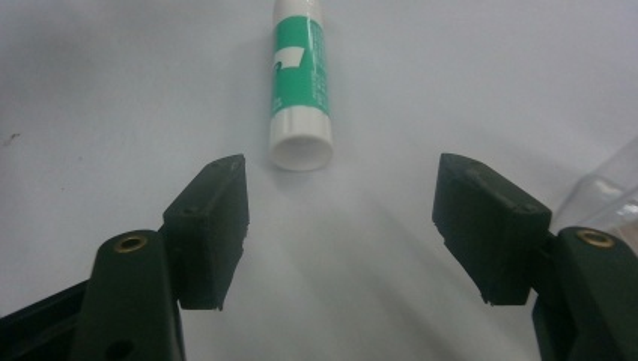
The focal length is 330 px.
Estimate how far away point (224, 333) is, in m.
0.108
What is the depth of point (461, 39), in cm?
18.2
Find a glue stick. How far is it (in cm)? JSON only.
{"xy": [300, 113], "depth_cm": 12.4}
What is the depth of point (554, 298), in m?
0.064
